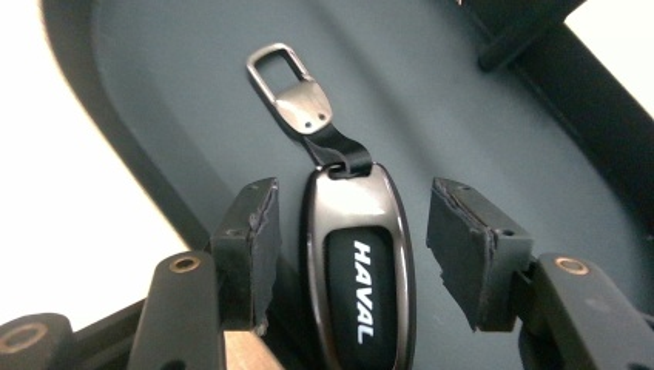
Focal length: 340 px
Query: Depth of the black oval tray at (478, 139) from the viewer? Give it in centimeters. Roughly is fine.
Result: Looks like 15 centimeters.
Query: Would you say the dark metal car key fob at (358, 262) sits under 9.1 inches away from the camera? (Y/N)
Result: Y.
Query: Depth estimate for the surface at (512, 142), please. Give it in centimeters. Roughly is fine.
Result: Maybe 15 centimeters.
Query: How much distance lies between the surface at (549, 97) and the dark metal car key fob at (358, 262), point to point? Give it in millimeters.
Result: The distance is about 120 millimeters.
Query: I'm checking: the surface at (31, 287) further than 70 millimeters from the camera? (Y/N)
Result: Y.
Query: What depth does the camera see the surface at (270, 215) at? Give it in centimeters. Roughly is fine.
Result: I'd say 9 centimeters.
